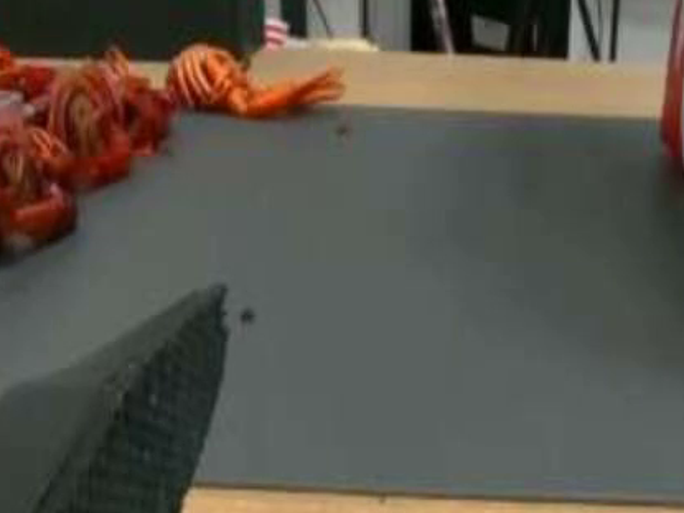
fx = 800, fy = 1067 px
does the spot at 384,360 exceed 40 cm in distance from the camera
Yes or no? no
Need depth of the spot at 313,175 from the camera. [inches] 17.4 in
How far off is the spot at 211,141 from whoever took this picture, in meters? 0.514 m
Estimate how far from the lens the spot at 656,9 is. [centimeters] 262.0 cm
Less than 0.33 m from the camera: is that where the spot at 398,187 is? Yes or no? no
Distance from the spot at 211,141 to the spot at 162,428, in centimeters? 42.0 cm
